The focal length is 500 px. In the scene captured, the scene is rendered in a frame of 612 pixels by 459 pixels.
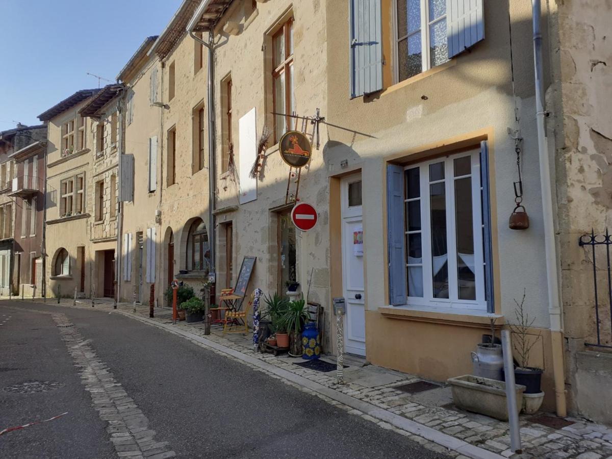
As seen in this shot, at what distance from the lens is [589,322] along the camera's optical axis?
459 centimetres

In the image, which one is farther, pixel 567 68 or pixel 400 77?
pixel 400 77

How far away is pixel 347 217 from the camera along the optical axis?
768 cm

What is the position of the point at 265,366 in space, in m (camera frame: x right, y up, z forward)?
(-0.56, -1.90, 6.85)

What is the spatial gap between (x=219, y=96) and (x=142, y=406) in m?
9.36

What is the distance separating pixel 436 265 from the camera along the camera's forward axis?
20.2 ft

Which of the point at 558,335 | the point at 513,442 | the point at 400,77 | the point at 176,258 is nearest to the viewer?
the point at 513,442

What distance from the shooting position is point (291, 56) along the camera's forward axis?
966cm

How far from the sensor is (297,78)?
8945mm

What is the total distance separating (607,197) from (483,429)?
8.38 feet

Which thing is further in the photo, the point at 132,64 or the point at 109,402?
the point at 132,64

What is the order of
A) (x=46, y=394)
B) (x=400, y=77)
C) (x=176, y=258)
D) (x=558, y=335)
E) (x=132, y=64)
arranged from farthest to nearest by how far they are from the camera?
1. (x=132, y=64)
2. (x=176, y=258)
3. (x=400, y=77)
4. (x=46, y=394)
5. (x=558, y=335)

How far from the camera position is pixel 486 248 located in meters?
5.26

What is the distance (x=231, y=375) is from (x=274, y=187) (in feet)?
14.2

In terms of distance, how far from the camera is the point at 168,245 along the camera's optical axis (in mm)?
16156

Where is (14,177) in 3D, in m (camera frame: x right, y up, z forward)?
(-16.78, 2.98, 28.59)

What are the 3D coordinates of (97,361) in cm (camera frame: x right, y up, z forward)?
(-314, -198, 747)

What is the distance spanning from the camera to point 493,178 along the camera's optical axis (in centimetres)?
520

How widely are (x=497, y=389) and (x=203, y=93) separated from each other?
1169 centimetres

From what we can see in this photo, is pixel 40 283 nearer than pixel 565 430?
No

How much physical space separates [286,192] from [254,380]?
3898 mm

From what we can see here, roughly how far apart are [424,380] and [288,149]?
396 centimetres

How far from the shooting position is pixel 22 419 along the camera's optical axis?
4586 mm
